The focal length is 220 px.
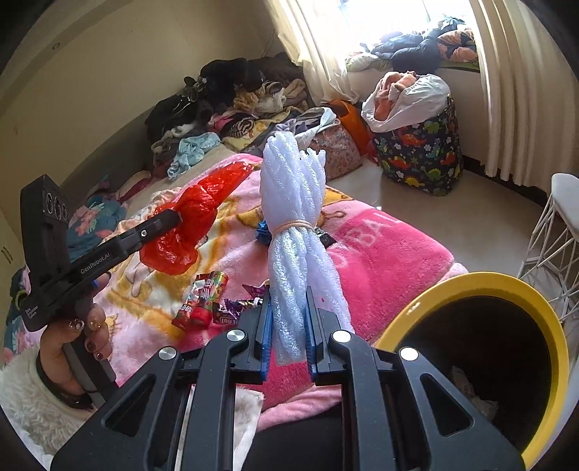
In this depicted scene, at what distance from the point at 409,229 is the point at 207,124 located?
65.79 inches

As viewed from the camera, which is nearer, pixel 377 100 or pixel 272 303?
pixel 272 303

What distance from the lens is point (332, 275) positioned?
115mm

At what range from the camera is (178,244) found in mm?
192

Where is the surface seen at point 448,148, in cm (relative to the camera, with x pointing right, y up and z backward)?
(78.3, 43.4, -80.6)

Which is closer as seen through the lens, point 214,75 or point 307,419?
point 307,419

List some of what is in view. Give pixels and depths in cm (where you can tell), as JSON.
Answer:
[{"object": "white wire stool", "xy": [557, 232]}, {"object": "yellow-rimmed bin", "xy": [470, 286], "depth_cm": 17.2}]

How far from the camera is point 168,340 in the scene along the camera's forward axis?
292 millimetres

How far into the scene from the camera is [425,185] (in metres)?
0.979

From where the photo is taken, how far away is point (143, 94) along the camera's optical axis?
1576 millimetres

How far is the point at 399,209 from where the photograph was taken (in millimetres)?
1030

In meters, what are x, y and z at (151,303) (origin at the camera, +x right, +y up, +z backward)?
(-0.284, -0.136, -0.385)

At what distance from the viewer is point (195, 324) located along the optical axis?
11.47 inches

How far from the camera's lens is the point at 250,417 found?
0.601 ft

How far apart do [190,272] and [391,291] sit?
1.119ft

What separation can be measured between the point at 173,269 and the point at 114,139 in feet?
7.879

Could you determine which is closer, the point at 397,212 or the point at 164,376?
the point at 164,376

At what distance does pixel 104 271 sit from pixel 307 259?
0.142 metres
